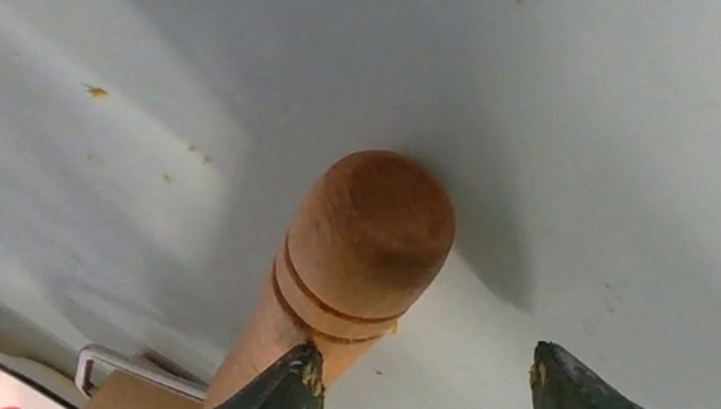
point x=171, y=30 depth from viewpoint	15 cm
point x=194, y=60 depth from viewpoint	15 cm
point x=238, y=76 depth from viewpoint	15 cm
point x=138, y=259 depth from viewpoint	22 cm
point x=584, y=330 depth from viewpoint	15 cm
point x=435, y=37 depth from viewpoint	12 cm
